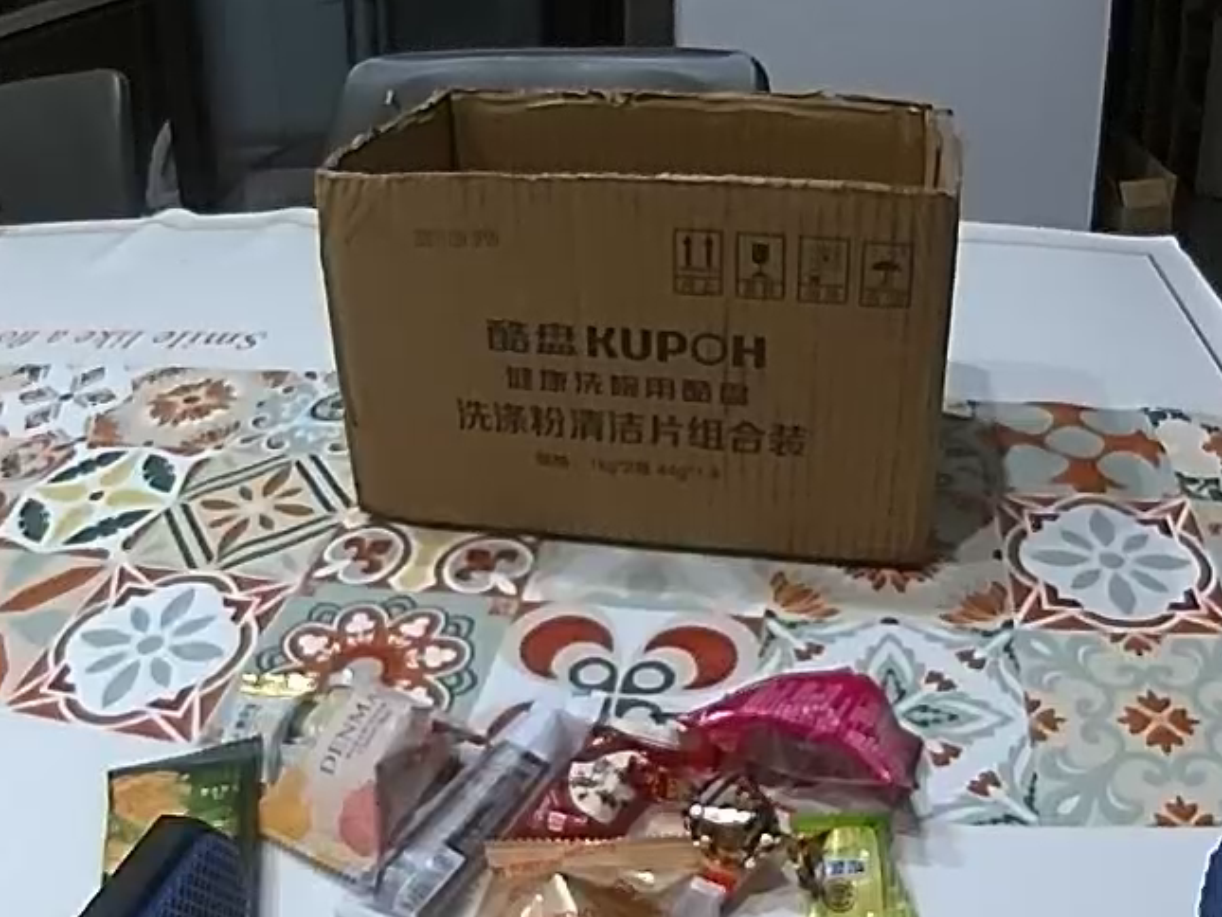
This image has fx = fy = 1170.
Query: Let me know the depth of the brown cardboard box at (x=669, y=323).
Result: Close to 40.8 centimetres.
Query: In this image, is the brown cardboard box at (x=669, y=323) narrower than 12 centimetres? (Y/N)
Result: N
